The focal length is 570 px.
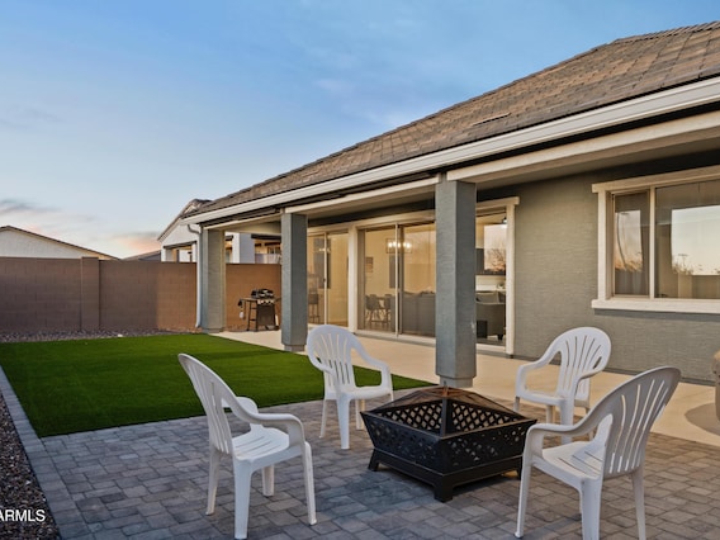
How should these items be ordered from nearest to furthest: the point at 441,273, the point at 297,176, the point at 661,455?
the point at 661,455
the point at 441,273
the point at 297,176

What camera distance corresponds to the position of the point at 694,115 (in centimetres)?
472

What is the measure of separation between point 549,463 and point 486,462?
822 mm

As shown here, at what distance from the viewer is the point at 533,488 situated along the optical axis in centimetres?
377

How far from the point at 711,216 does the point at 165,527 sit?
733 centimetres

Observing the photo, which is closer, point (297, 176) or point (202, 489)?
point (202, 489)

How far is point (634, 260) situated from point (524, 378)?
163 inches

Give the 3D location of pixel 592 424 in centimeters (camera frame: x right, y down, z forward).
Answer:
(110, 73, 272)

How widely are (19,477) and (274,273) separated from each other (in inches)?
500

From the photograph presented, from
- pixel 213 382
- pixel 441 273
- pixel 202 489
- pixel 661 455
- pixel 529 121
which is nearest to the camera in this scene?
pixel 213 382

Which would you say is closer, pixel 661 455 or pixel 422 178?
pixel 661 455

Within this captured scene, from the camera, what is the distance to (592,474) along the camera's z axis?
9.28 ft

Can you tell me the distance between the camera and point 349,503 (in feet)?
11.4

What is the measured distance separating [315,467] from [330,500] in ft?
2.14

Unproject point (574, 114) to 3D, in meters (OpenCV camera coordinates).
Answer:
(2.00, -1.45, 5.35)

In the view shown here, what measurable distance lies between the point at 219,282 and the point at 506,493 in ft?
37.2

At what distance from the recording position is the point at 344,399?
4680mm

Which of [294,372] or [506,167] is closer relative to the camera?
[506,167]

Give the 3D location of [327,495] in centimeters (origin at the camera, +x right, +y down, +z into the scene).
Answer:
(-20, 142, 362)

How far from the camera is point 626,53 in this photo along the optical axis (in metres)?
7.98

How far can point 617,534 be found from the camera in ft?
10.0

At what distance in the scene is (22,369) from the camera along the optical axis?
8.44 m

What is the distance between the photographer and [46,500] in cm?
349
